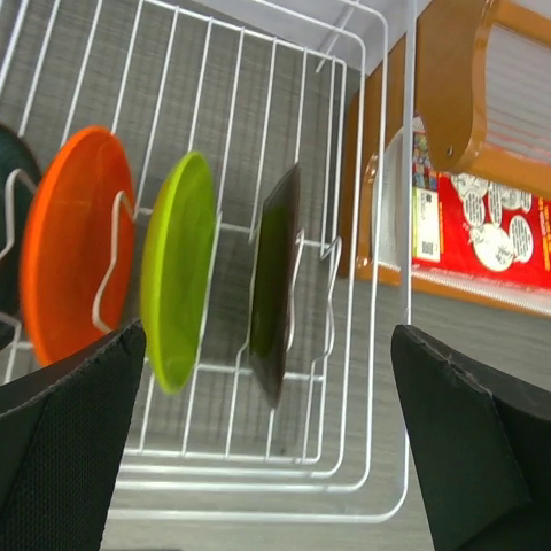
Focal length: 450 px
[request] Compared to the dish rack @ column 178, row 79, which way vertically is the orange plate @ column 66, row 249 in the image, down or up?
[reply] Down.
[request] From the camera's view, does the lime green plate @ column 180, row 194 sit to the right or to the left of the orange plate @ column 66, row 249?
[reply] Right.
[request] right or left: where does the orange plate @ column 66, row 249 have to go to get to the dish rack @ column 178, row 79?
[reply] Right.
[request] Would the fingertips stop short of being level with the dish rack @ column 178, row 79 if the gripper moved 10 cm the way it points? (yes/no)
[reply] Yes.
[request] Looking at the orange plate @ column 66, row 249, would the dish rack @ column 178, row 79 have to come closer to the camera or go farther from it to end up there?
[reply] Closer.
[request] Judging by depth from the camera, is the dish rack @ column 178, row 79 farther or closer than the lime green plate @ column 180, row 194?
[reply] Farther.
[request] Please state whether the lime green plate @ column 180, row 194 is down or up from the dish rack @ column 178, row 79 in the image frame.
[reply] Down.
